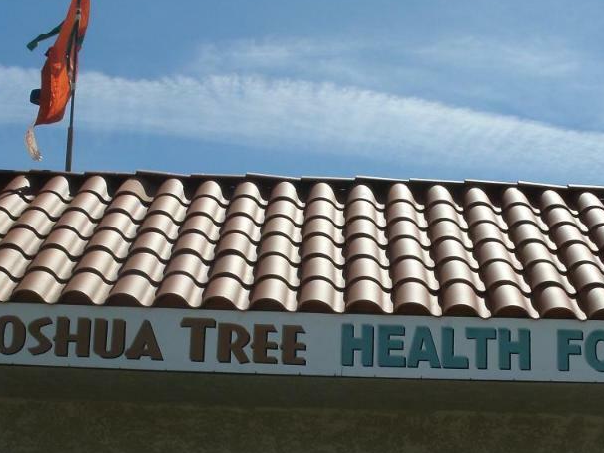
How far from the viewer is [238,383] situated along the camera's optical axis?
7556 millimetres

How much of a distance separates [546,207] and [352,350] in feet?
10.8

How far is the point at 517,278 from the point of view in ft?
25.7

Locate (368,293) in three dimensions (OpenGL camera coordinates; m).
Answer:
(0.42, -0.43, -7.35)

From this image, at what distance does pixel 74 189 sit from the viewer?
9.71 meters

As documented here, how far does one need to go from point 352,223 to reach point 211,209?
114 cm

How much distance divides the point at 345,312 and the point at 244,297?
707 millimetres

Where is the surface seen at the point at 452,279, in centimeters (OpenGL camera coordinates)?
(100, -35, -767)

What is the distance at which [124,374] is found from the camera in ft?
24.2

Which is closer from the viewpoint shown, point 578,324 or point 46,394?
point 578,324

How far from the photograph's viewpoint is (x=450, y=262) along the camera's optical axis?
26.5 ft

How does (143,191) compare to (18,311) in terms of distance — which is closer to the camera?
(18,311)

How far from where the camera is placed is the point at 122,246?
8369mm

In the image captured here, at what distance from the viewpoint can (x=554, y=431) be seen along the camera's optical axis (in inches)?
341

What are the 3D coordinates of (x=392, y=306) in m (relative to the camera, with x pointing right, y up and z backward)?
(0.57, -0.50, -7.27)

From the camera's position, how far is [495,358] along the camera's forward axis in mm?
6970

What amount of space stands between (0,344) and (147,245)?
1.50m

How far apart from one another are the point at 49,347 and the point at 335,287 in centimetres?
190

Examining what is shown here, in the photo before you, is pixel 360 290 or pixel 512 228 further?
pixel 512 228

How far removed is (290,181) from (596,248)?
269 cm

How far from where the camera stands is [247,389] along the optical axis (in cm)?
781
